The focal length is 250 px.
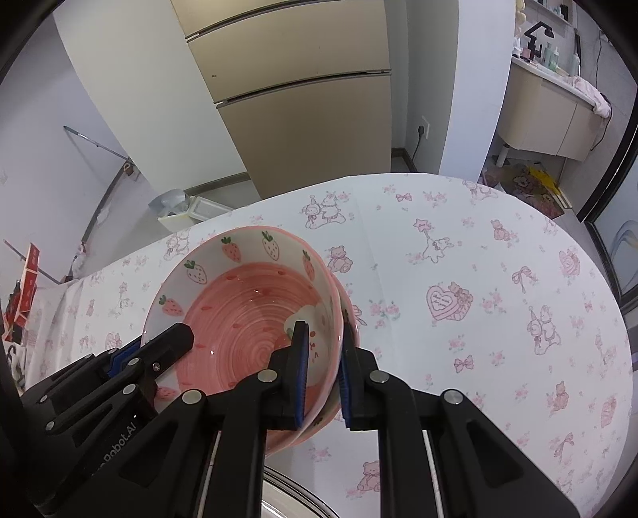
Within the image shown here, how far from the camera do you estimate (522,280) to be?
0.18 m

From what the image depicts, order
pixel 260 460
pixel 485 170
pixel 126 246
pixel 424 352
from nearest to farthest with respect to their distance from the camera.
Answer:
pixel 260 460, pixel 424 352, pixel 485 170, pixel 126 246

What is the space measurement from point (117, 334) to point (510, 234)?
0.49m

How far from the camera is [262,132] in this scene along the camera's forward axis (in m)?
0.67

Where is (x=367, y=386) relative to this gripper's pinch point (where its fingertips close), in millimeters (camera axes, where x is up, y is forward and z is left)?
(-4, -55, -15)

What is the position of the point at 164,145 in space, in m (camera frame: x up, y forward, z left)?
(0.719, 1.124, 0.918)

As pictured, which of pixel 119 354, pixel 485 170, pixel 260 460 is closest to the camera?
pixel 260 460

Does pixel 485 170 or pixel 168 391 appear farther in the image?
pixel 485 170

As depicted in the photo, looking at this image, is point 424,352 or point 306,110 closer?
point 424,352

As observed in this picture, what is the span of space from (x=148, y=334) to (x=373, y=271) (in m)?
0.19

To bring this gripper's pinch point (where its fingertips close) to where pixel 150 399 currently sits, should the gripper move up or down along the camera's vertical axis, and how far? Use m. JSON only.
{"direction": "down", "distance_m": 0.027}

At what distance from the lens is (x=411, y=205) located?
9.78 inches

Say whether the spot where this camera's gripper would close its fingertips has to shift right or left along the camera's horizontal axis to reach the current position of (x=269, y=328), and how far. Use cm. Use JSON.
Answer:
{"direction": "left", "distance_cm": 3.3}

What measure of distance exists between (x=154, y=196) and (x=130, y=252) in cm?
53.7

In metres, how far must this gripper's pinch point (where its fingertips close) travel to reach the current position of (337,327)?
0.04

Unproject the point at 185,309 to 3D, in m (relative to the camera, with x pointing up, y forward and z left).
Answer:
(-0.028, 0.143, 0.087)

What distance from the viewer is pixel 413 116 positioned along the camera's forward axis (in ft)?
3.29

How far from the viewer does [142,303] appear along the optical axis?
0.803ft

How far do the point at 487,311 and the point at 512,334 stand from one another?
0.04 metres

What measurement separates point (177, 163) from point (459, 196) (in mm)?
1565

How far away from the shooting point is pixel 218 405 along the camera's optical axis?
66mm

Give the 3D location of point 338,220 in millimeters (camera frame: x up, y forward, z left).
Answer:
(47, 253, -21)

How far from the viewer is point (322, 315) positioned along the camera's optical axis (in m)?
0.13

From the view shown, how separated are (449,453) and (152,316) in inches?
6.33

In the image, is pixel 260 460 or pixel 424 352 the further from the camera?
pixel 424 352

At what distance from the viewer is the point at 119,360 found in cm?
9.7

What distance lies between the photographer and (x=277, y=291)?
15.1 cm
